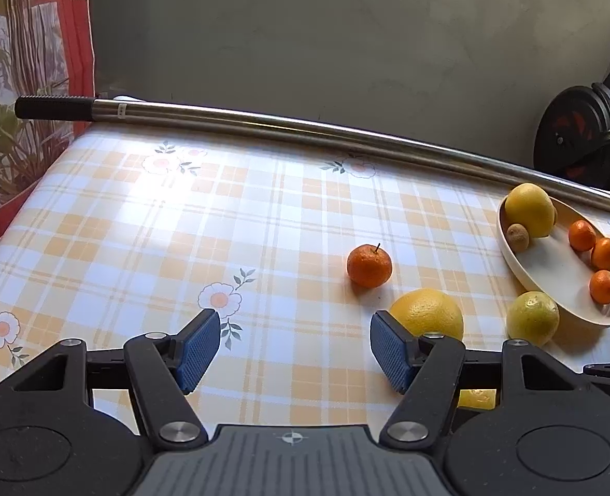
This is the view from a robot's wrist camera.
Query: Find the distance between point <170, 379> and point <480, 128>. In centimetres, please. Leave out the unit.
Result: 165.1
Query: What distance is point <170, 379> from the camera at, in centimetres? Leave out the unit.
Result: 8.0
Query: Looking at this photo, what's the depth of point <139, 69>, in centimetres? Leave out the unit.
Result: 128.5
